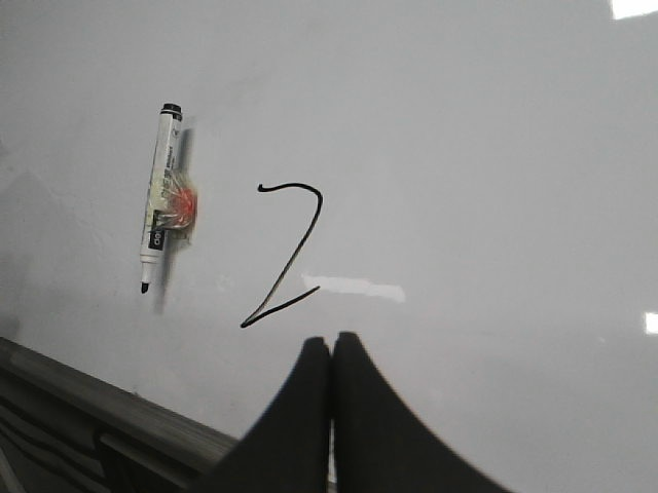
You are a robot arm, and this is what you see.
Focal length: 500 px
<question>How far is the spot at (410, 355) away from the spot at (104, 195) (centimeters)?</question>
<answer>Approximately 32.9 cm.</answer>
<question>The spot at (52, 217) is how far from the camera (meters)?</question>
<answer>Approximately 0.503 m.</answer>
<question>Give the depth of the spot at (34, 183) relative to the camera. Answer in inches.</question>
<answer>Approximately 21.3 in.</answer>
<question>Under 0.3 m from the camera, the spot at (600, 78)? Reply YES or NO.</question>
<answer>YES.</answer>
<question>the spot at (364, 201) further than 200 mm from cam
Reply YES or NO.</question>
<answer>YES.</answer>
